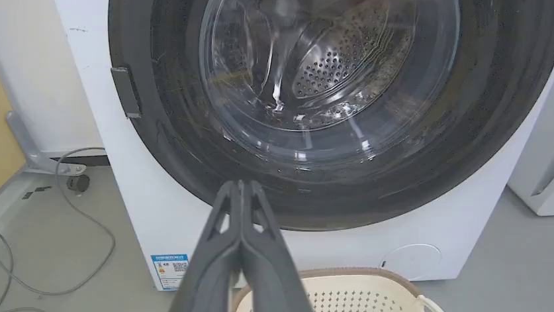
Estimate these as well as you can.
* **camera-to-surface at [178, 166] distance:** 0.425 m.
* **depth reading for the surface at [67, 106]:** 0.951 m.
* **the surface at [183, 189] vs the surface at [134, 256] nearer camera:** The surface at [183, 189].
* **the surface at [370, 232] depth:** 0.563 m.
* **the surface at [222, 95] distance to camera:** 0.435 m.
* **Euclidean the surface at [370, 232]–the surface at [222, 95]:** 0.341 m.
